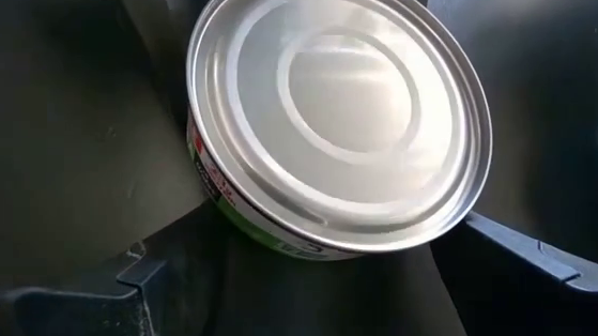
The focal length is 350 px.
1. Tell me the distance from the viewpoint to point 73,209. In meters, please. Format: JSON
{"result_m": 0.104}
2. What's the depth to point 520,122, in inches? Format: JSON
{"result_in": 5.8}
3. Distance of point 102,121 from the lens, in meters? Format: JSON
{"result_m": 0.114}
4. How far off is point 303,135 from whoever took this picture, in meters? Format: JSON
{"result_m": 0.086}
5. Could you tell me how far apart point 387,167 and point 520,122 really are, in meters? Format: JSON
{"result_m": 0.096}
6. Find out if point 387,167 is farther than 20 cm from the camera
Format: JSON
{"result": false}
